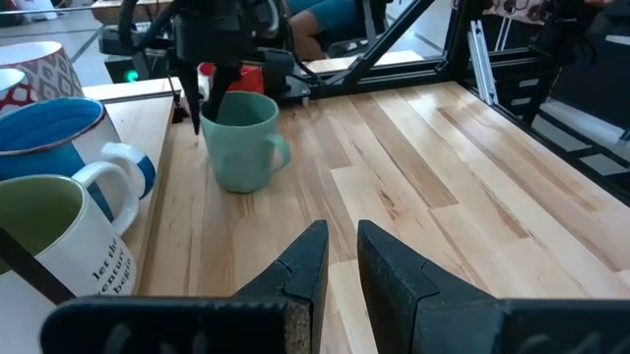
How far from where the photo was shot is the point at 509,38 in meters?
2.319

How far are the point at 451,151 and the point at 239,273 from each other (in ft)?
1.084

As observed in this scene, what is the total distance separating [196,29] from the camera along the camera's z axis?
10.52 inches

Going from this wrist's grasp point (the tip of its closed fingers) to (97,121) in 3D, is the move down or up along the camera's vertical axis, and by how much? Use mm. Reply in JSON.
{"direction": "up", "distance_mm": 65}

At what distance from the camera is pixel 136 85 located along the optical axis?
1.998ft

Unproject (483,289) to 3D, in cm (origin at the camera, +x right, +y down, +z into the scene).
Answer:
(15.4, 10.1, 29.2)

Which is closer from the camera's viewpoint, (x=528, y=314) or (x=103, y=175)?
(x=528, y=314)

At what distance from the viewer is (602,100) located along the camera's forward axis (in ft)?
6.531

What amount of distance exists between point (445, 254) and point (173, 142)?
1.349 ft

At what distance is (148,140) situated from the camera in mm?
412

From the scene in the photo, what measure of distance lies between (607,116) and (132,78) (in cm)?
288.3

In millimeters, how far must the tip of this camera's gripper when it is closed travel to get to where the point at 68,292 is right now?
158

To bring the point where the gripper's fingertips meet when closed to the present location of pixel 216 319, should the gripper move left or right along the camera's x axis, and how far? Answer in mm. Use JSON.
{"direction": "left", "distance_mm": 21}

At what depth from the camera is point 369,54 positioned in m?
0.558

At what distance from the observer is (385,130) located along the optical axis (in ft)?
1.644

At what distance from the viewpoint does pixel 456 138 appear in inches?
18.89

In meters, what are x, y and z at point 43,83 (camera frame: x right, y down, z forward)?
(-0.316, -0.112, 0.365)

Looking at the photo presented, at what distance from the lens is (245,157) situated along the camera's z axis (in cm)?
36.2

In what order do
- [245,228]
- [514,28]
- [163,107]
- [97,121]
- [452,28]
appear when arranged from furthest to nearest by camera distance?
[514,28] → [452,28] → [163,107] → [245,228] → [97,121]

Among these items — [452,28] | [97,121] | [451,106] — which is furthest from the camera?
[452,28]

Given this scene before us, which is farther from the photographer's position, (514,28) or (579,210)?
(514,28)

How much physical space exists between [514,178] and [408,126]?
17.0 cm

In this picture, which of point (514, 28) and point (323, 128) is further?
point (514, 28)

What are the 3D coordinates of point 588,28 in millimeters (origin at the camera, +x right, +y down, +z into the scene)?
(525, -295, 612)

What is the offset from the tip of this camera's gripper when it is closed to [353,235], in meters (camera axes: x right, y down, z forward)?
(0.029, 0.041, 0.234)

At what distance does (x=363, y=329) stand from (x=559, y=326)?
25.6 centimetres

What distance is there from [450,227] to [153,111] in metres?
0.437
